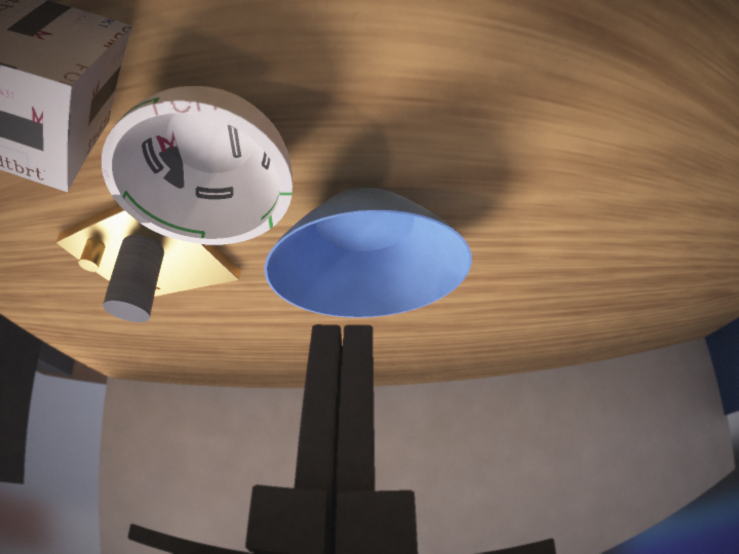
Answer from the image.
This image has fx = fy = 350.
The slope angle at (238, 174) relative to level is 42 deg.
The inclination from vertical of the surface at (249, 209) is 20 deg.
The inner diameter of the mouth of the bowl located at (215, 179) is 2.9 in.
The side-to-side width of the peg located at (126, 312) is 1.2 in.
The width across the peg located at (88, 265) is 0.6 in.
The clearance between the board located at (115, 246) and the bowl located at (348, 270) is 2.1 in.
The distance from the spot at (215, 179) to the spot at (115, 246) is 4.1 in.
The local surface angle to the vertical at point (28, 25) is 0 deg.
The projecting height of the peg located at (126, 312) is 1.8 in.
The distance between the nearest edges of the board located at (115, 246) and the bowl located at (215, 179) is 0.7 in.
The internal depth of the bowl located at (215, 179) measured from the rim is 1.2 in.
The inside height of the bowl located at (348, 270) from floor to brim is 1.4 in.
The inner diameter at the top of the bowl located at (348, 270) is 4.3 in.
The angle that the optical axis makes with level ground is 29 deg.
